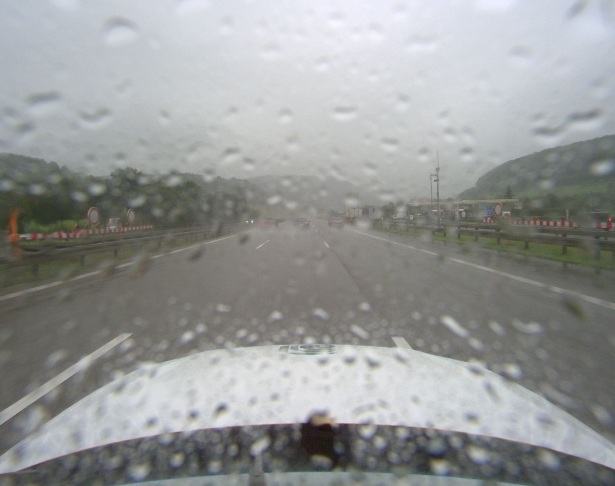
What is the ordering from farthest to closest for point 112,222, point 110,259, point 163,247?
point 163,247
point 112,222
point 110,259

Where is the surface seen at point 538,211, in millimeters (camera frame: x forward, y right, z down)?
(14681, 9770, -1367)

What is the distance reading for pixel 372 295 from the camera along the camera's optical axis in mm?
6595

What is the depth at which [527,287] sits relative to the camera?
24.1 feet

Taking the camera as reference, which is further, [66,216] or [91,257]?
[91,257]

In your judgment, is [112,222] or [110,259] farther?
[112,222]

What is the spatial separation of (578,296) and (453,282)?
219 centimetres

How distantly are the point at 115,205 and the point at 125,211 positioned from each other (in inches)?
23.6

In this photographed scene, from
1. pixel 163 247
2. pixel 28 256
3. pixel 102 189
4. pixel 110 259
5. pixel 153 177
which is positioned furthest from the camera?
pixel 153 177

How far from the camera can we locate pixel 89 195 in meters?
13.7

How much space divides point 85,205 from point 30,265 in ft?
11.2

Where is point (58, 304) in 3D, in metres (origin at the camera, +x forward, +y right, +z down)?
(11.67, -8.45, 2.02)

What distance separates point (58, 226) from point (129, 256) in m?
2.82

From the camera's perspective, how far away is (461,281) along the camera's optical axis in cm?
794

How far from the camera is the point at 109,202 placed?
14.4 metres

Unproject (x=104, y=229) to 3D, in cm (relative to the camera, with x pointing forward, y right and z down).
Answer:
(1484, -889, -62)

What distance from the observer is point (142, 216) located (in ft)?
58.9

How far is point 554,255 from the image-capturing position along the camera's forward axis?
12.1m

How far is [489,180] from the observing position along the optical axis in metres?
49.6

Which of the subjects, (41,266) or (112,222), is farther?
(112,222)

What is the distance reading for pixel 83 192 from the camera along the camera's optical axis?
1365cm

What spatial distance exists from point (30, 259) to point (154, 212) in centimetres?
702

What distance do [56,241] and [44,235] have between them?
58cm
